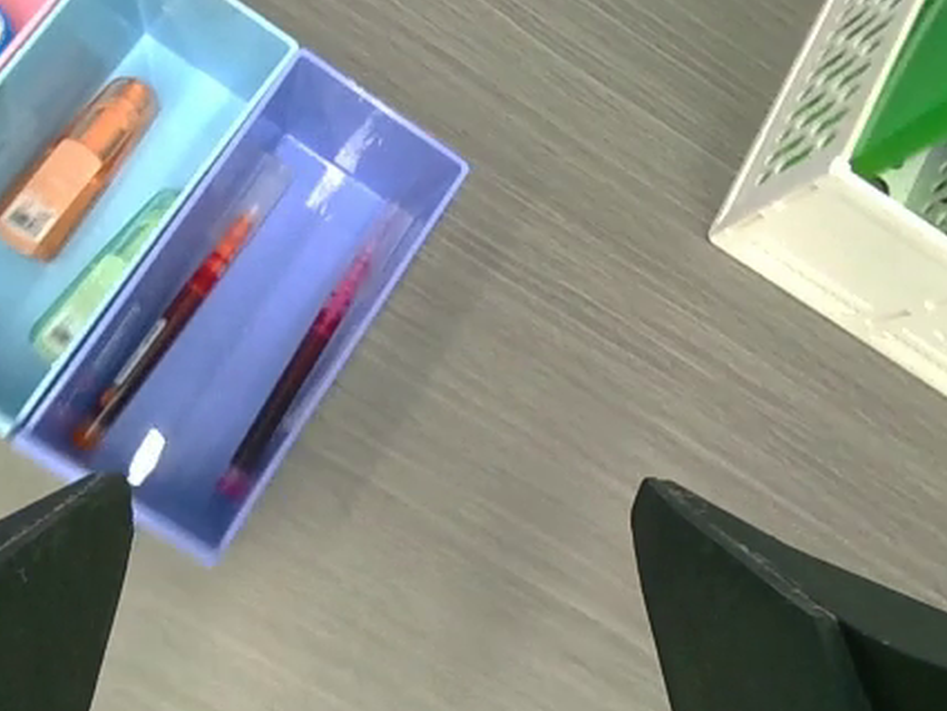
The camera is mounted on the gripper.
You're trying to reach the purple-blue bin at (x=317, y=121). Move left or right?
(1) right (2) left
(2)
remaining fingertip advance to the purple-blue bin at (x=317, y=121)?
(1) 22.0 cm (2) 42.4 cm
(1)
